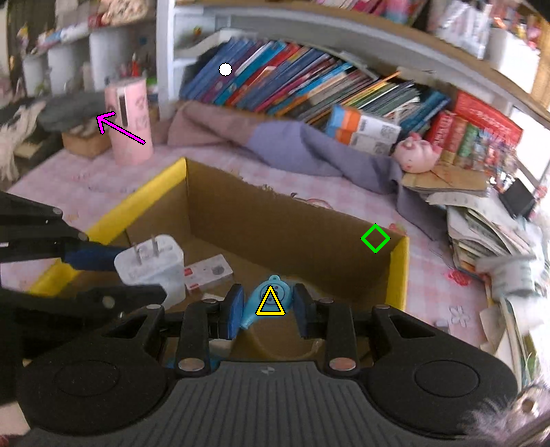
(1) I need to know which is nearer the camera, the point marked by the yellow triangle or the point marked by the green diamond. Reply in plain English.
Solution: Pretty sure it's the point marked by the yellow triangle.
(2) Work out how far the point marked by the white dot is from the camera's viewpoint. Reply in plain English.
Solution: It's roughly 54.5 centimeters from the lens.
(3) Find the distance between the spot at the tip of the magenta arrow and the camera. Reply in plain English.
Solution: Maybe 52.3 centimeters.
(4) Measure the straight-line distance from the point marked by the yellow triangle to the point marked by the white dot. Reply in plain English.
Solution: roughly 61.1 centimeters
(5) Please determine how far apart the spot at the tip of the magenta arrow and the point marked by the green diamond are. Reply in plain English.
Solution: Straight line: 69.0 centimeters.
